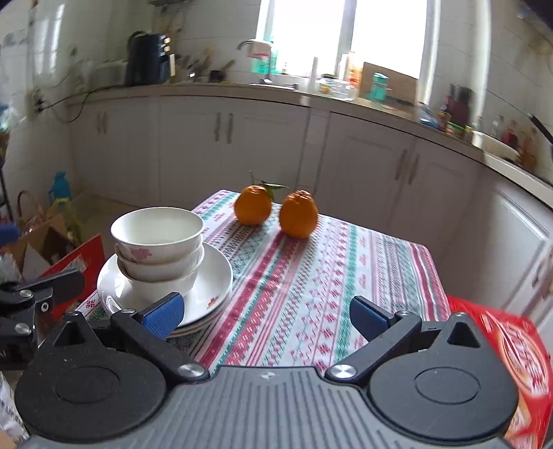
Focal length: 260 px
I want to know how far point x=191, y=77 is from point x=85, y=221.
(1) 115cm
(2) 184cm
1
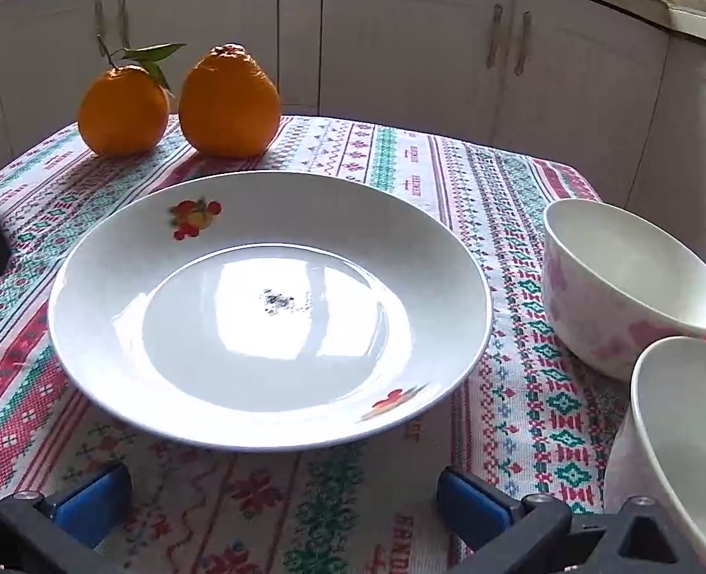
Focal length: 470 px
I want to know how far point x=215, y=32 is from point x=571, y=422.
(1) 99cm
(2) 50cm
1
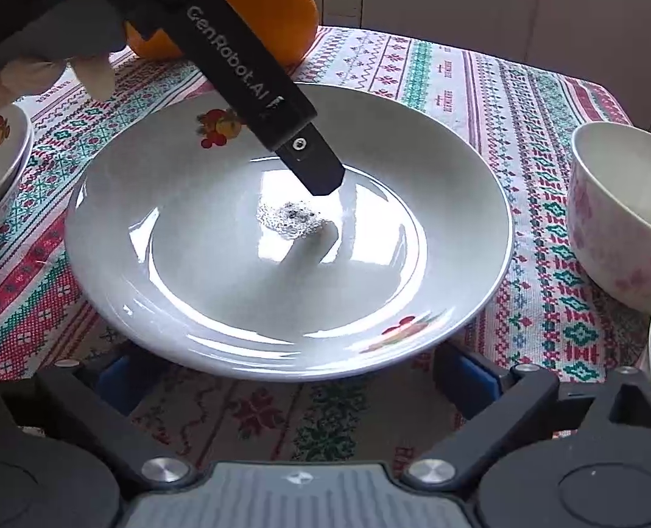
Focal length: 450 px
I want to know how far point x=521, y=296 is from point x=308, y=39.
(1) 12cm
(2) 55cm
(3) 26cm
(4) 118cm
3
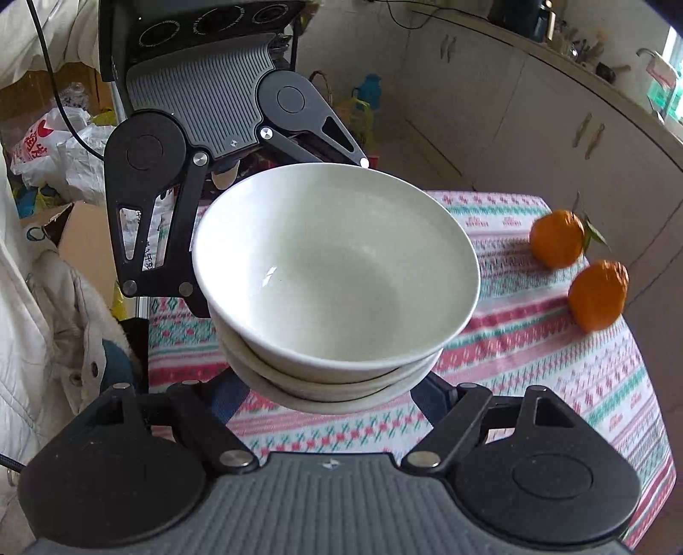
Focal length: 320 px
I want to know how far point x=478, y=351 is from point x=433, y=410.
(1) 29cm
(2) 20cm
2
